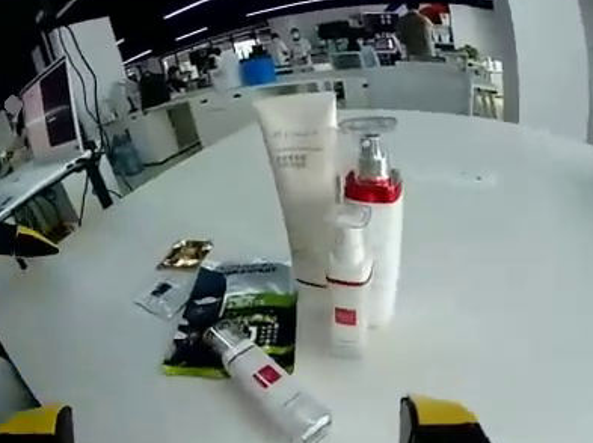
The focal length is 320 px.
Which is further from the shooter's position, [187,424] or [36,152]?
[36,152]

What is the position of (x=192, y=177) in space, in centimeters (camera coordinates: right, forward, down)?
(-22.8, 67.9, -10.3)

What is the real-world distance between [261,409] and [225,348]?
5.4 centimetres

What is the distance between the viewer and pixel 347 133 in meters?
0.20

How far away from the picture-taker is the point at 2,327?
0.30 m

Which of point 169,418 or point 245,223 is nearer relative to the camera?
point 169,418

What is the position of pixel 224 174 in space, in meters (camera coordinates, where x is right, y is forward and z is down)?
(-0.150, 0.656, -0.103)

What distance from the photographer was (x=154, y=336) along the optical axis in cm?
27.3

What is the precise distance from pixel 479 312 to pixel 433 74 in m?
1.05

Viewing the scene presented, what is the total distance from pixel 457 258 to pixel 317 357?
0.20 m

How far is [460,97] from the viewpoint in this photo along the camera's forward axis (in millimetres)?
977

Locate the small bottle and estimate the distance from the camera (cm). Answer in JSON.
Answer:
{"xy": [346, 315], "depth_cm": 20.6}

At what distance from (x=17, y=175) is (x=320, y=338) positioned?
96.8cm

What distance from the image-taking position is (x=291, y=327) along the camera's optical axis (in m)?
0.27

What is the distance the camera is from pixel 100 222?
1.824ft

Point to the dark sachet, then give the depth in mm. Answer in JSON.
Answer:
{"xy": [239, 314], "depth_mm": 286}

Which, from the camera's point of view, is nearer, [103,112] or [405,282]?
[405,282]

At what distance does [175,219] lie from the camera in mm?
499

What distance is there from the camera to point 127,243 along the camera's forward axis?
0.45 m
